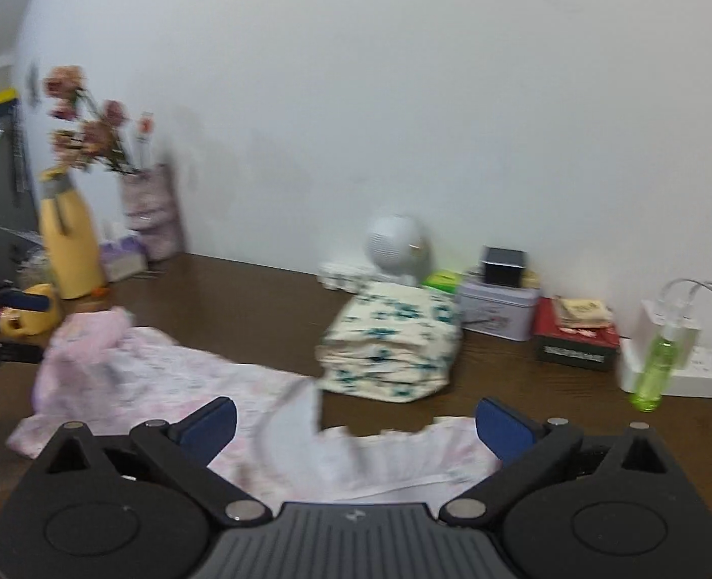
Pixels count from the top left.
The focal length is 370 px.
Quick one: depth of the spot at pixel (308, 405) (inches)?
14.3
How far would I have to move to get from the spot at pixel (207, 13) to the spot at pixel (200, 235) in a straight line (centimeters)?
53.5
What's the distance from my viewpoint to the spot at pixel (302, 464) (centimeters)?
30.3
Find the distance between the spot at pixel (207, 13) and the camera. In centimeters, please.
59.6
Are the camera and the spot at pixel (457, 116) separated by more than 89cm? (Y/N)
N
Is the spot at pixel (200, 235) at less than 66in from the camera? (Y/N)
Y
